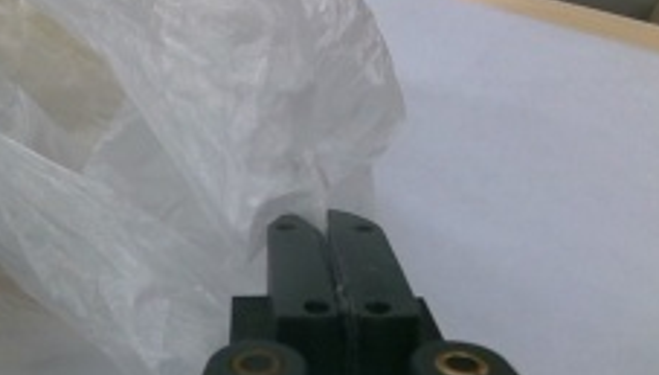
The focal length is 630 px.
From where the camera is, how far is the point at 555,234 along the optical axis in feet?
0.875

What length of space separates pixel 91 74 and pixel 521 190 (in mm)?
195

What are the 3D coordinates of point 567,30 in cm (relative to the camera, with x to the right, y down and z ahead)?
(13.5, -9.0, 38.5)

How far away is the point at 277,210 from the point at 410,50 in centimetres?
25.1

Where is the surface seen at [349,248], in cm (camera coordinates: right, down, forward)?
(0.3, 1.0, 10.5)

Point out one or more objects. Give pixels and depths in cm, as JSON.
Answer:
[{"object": "bag", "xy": [85, 62], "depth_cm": 15.5}]

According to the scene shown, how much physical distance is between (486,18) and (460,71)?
61 millimetres

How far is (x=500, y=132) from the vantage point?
316 mm

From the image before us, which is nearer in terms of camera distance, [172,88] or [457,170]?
[172,88]

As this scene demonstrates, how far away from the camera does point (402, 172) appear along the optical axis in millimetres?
295

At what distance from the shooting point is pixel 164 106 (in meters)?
0.148

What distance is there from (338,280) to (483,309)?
0.158 metres

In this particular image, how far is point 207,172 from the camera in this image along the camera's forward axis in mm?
146

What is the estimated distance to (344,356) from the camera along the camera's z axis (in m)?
0.082

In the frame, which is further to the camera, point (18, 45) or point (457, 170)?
point (457, 170)

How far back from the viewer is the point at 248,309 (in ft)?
0.291

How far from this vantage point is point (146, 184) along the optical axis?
147 mm

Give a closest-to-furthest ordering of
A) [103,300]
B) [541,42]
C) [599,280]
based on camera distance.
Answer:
[103,300] < [599,280] < [541,42]
